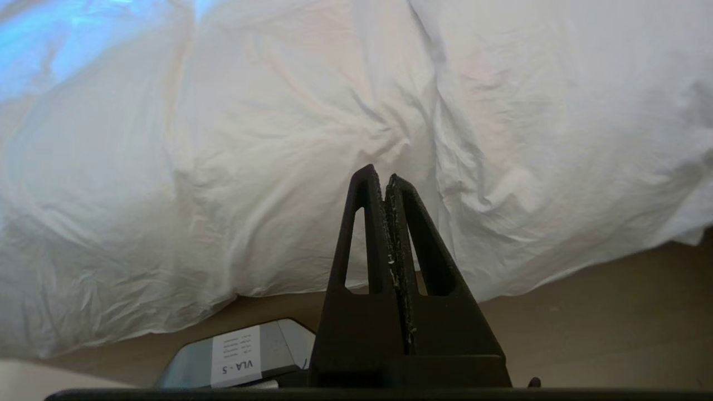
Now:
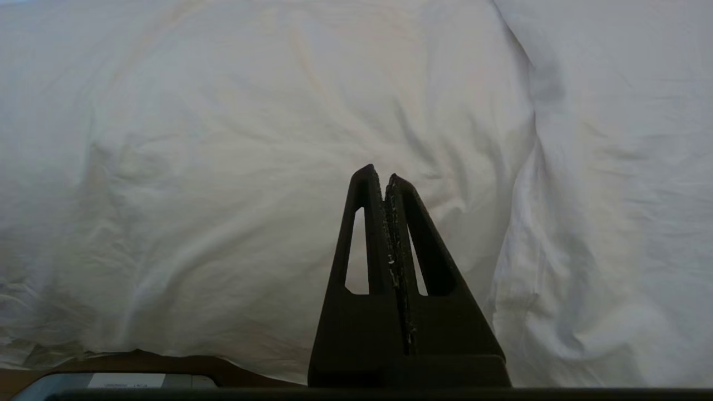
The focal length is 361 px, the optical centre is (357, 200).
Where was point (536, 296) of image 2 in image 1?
[460, 182]
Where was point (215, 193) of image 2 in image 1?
[260, 178]
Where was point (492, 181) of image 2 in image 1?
[421, 122]
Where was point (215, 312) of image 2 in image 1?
[280, 250]
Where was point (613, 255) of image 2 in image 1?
[495, 147]
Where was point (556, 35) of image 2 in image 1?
[438, 16]
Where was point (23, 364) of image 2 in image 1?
[164, 328]
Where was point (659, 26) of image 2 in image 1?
out of view
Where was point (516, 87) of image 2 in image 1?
[422, 56]
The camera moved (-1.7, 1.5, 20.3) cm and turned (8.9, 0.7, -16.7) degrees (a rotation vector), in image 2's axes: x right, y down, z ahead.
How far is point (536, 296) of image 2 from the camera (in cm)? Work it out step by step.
Same point in image 1: (460, 182)
Lens distortion: small
Without the rotation = (460, 182) rotated by (-8.9, -0.7, 16.7) degrees = (449, 267)
Shift in x = 449 - 536 = -87 px
Pixels from centre = 449 - 357 = 92 px
Depth = (focal length * move right - pixels from centre * move ahead) / shift = (361 * (-1.7) - 92 * 20.3) / (-87) = (-613.7 - 1867.6) / (-87) = -2481.3 / (-87) = 28.5 cm
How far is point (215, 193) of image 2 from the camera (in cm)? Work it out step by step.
Same point in image 1: (260, 178)
Lens distortion: small
Without the rotation = (260, 178) rotated by (-8.9, -0.7, 16.7) degrees = (258, 206)
Shift in x = 258 - 215 = 43 px
Pixels from centre = 258 - 357 = -99 px
Depth = (focal length * move right - pixels from centre * move ahead) / shift = (361 * (-1.7) - (-99) * 20.3) / 43 = (-613.7 - (-2009.7)) / 43 = 1396 / 43 = 32.5 cm
